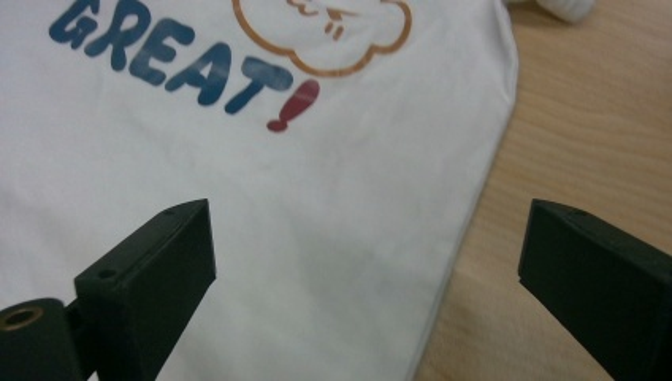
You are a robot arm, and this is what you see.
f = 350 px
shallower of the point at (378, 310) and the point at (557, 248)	point at (557, 248)
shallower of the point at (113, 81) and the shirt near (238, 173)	shirt near (238, 173)
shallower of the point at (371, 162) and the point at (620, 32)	point at (371, 162)
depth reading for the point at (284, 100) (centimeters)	16.6
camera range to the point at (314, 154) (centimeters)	15.4
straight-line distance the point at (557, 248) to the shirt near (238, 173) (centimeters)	12.0
